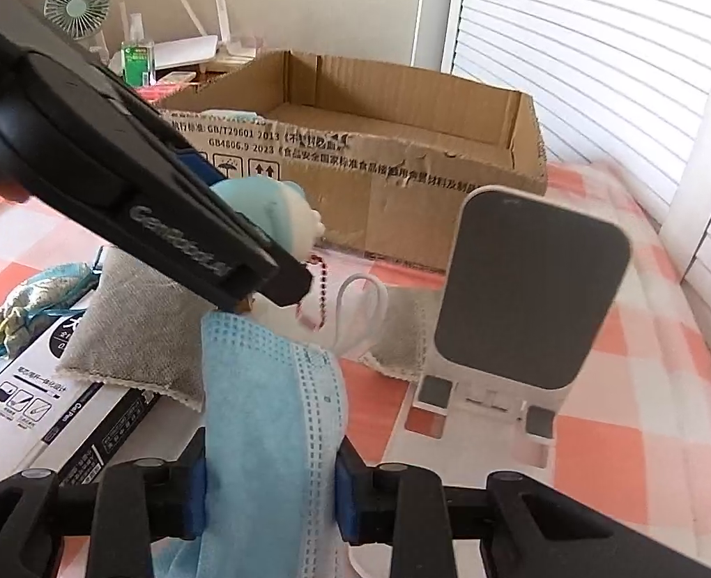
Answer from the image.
Give the depth of point column 258, row 374 relative to the camera. (in millimeters) Tell me briefly.
Roughly 121 millimeters from the viewpoint.

What is the distance between the camera and point column 274, row 496? (in millimeters) Tell me briefly.
Approximately 111 millimeters.

Which is farther out, point column 79, row 455 or point column 272, row 532? Answer in a sentence.
Point column 79, row 455 is more distant.

i need the depth for point column 530, row 321
(in millimeters) Tell me briefly.
Somewhere near 192 millimeters.

How much is the distance from point column 79, row 455 to point column 274, row 496? (in millimeters) Tell me briefly.
Looks like 108 millimeters.

